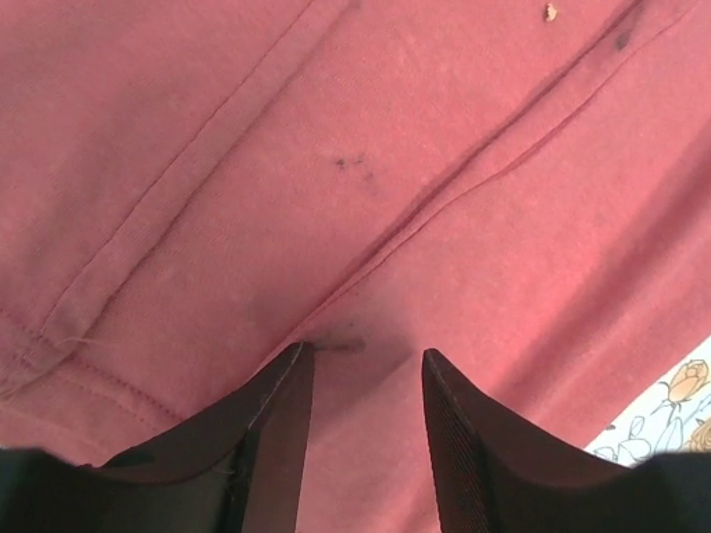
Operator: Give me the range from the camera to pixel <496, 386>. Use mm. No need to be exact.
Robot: Roughly 176 millimeters.
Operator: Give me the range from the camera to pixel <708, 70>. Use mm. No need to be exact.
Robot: Roughly 148 millimeters.
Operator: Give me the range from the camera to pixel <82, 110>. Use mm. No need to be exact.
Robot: Roughly 118 millimeters.
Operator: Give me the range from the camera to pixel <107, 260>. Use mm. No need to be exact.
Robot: Roughly 132 millimeters.
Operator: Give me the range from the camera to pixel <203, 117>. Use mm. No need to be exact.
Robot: Roughly 124 millimeters.
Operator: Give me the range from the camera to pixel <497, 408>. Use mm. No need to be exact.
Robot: Roughly 96 millimeters.
